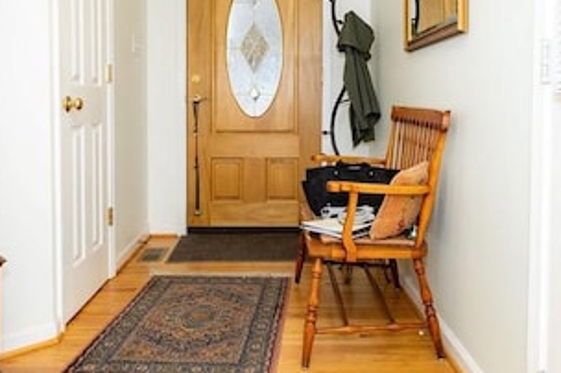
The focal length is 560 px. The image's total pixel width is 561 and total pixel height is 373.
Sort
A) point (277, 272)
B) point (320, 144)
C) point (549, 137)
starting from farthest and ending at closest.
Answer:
point (320, 144) → point (277, 272) → point (549, 137)

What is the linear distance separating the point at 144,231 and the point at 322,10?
6.50 ft

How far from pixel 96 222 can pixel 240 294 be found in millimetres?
801

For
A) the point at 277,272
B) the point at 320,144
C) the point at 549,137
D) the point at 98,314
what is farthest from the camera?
the point at 320,144

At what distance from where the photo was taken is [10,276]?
6.94 feet

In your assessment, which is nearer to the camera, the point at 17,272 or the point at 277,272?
the point at 17,272

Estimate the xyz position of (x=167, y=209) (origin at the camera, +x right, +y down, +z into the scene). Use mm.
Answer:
(-814, 151, 4018)

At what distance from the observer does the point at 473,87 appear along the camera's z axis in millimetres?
1854

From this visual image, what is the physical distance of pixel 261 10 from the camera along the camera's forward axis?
12.6ft

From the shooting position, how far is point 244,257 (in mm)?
3453

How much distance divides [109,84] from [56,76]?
0.83 meters

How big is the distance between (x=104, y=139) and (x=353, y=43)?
5.18 feet

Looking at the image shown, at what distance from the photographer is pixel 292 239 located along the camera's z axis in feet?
12.8

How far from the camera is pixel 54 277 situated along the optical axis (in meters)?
2.24

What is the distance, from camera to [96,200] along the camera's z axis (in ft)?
9.20

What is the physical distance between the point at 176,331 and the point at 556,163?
1611 millimetres

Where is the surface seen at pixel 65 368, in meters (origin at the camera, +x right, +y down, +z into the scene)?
(-0.76, 0.63, 2.05)

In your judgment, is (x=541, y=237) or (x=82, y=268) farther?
(x=82, y=268)

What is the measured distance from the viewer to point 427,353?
7.19ft

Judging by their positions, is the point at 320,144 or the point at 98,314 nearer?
the point at 98,314

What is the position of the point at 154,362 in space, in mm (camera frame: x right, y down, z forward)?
(-457, 623, 2087)

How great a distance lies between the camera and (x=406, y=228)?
2169 mm

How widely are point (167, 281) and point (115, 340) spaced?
74cm
